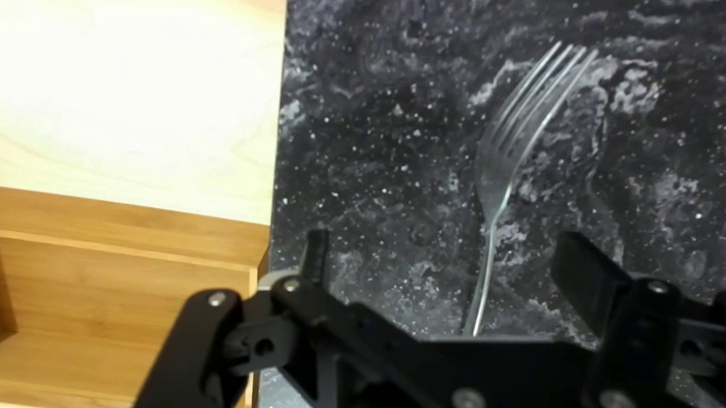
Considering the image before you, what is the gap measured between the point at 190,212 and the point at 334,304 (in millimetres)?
291

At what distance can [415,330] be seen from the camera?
0.207 m

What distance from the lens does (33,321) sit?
0.399 m

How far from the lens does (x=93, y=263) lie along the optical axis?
372mm

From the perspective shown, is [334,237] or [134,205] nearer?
[334,237]

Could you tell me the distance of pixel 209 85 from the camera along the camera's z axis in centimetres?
31.6

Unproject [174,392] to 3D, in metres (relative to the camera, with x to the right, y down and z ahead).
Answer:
(-0.035, 0.035, 0.078)

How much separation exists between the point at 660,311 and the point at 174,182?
1.117 ft

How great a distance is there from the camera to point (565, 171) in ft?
0.562

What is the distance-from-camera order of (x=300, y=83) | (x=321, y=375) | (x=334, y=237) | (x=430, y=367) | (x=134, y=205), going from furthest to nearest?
(x=134, y=205)
(x=334, y=237)
(x=300, y=83)
(x=321, y=375)
(x=430, y=367)

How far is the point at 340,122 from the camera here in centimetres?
16.6

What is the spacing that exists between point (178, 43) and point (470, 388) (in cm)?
31.5

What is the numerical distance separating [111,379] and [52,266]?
0.372ft

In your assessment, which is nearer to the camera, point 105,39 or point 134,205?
point 105,39

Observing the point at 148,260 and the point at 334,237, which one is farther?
the point at 148,260

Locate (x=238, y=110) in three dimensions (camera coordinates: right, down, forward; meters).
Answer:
(-0.096, -0.072, 0.323)

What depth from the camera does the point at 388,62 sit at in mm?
156

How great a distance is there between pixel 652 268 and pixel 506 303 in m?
0.066

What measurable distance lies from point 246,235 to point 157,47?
154 mm

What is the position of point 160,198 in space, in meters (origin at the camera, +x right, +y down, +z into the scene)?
(-0.171, -0.005, 0.356)

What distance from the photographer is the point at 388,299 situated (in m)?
0.200

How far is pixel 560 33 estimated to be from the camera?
5.91 inches

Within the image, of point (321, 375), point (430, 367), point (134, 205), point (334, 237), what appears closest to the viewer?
point (430, 367)
